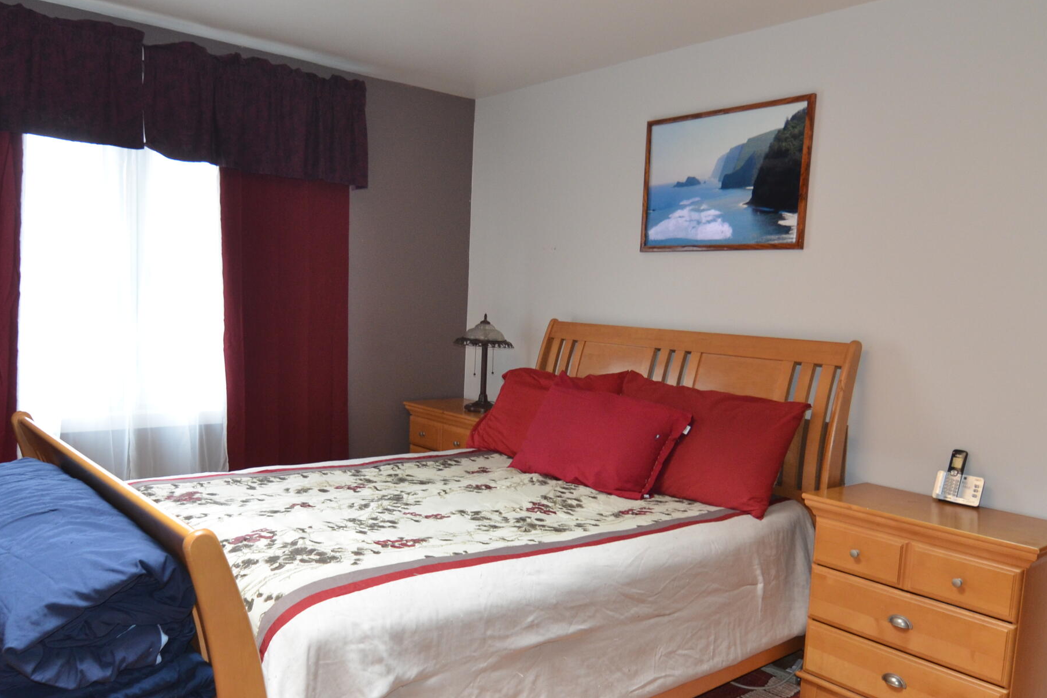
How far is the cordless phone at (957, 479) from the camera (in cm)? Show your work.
Edges: (965, 450), (954, 502)
True span parallel to the image plane ≈ 17.7 cm
Apparent span = √((965 − 954)² + (502 − 450)²) = 53 px
Focal length ≈ 770 px
Distance from the camera = focal length × true span ÷ apparent span = 770 × 17.7 ÷ 53 = 257.2 cm
